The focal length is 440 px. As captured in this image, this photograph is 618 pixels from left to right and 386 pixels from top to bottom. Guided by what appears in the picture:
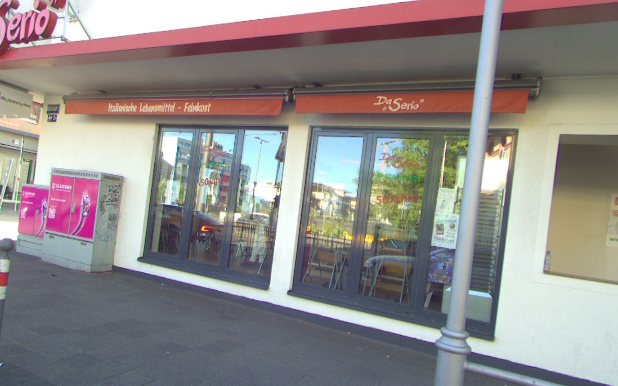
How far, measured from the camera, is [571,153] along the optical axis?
7015mm

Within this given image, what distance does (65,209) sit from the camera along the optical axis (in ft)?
25.6

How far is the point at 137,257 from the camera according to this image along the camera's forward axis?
7.66 meters

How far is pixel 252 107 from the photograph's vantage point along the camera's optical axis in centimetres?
649

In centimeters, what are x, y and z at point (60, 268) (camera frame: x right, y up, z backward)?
(-440, -130, -745)

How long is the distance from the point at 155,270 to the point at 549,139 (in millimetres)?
6053

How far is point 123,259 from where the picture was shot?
779cm

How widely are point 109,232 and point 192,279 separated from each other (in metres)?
1.94

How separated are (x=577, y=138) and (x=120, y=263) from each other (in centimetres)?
715

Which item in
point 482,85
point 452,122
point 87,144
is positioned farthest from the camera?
point 87,144

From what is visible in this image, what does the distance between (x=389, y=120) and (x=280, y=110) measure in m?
1.48

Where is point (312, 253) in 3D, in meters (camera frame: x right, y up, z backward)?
(0.05, -0.91, -6.85)

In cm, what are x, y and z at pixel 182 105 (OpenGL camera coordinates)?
(-204, 135, -706)

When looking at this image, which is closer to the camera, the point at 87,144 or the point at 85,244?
the point at 85,244

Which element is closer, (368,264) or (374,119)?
(374,119)

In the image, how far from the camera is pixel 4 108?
8.52 meters

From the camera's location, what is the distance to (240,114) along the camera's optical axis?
656 cm

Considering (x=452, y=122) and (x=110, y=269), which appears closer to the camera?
(x=452, y=122)

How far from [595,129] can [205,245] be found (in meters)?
9.66

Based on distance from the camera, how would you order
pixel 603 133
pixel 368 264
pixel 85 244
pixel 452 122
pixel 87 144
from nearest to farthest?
1. pixel 603 133
2. pixel 452 122
3. pixel 368 264
4. pixel 85 244
5. pixel 87 144

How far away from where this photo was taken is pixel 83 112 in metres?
8.00

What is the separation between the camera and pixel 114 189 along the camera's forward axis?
778cm

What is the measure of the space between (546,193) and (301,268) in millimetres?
3185
